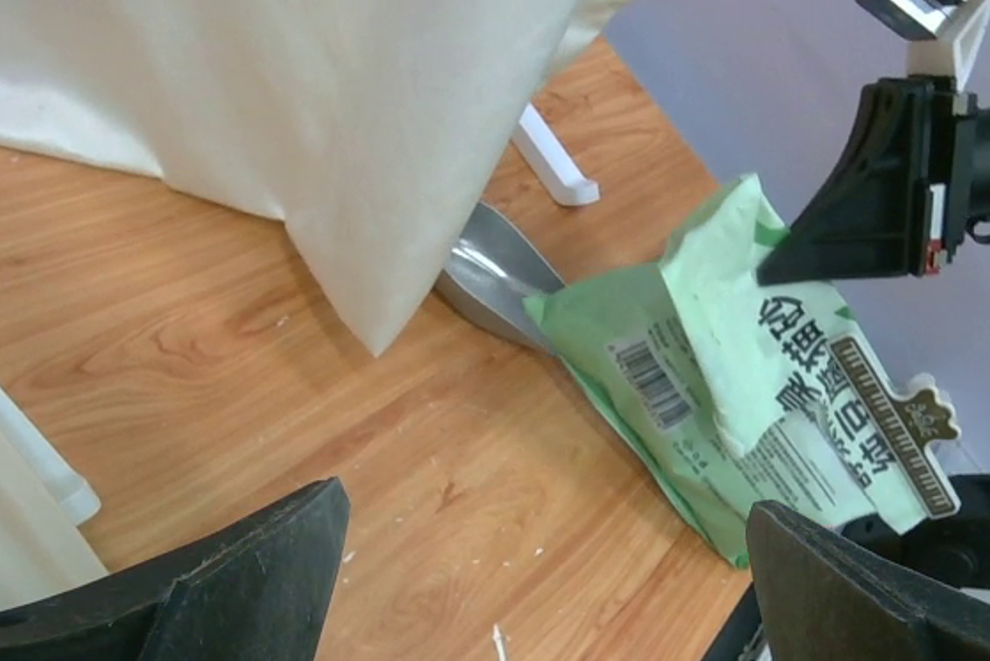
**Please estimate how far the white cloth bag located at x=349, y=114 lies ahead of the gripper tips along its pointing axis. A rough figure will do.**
264 mm

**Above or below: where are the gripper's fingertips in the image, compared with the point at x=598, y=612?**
above

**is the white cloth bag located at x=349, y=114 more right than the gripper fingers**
no

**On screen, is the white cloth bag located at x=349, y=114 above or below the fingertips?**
above

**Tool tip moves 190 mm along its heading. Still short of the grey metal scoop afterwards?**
yes

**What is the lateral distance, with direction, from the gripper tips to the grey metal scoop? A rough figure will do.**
47 mm to the left

